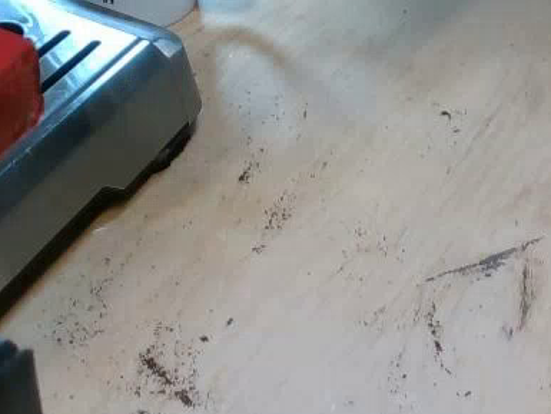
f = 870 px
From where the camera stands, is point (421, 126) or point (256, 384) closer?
point (256, 384)
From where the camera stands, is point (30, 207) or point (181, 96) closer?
point (30, 207)
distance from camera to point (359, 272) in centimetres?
37.5
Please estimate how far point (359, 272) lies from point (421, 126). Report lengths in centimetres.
11.3
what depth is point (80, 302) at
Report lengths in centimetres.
35.5
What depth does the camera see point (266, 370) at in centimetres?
33.5
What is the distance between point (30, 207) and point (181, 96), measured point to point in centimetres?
10.2
